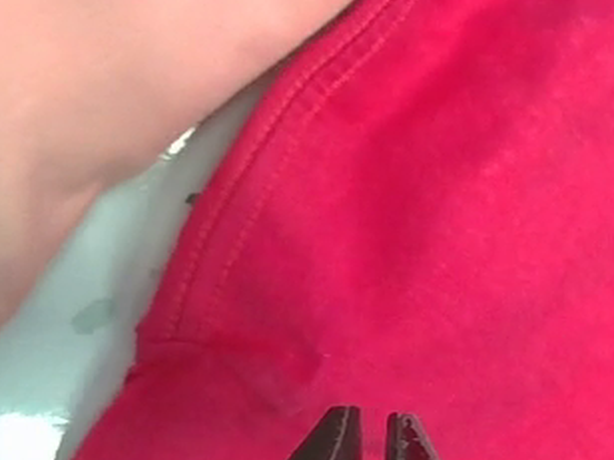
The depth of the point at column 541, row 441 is 10.0 in.
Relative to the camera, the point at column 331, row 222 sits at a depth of 8.6 in.
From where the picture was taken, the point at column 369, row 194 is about 8.7 in away.
